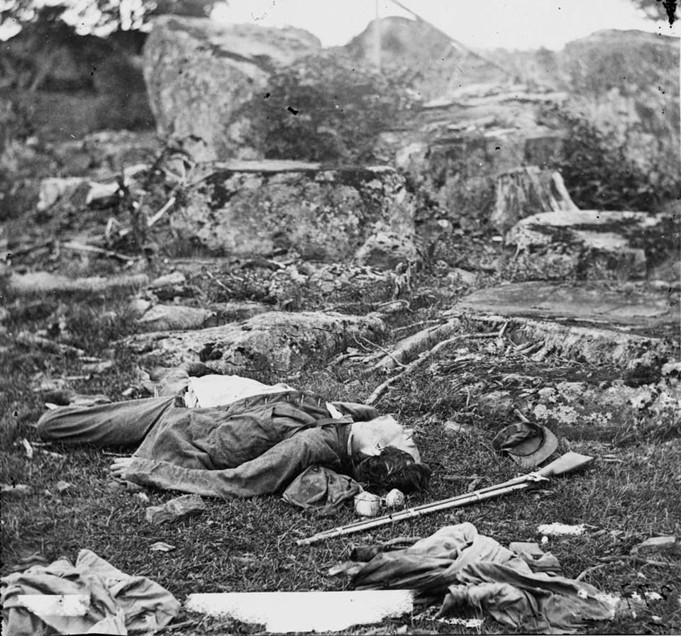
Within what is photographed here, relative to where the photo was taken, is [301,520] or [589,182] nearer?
[301,520]

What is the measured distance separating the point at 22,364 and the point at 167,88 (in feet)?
6.92

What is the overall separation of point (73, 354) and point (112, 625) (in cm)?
187

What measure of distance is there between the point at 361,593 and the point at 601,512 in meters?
1.50

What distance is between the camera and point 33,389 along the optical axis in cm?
496

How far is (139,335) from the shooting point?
5.18m

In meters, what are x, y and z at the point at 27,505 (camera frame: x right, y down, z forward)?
(-1.80, 1.08, 4.50)

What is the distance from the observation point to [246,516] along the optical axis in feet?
14.2

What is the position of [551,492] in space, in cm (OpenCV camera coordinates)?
(123, 102, 457)

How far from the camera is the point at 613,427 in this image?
492 centimetres

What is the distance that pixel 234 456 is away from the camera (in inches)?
178

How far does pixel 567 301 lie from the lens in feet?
17.5

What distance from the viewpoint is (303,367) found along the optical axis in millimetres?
5035

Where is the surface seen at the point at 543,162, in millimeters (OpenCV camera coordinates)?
(1427, -1090, 5488)

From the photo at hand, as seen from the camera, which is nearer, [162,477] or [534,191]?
[162,477]

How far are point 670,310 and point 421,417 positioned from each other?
193 cm

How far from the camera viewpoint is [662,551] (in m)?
4.39

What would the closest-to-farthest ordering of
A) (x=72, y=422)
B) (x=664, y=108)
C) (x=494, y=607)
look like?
(x=494, y=607)
(x=72, y=422)
(x=664, y=108)

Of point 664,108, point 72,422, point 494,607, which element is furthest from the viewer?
point 664,108

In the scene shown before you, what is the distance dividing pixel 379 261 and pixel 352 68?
4.47 feet

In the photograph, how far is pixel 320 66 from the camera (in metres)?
5.39

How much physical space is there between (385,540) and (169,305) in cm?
215

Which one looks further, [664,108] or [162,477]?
[664,108]
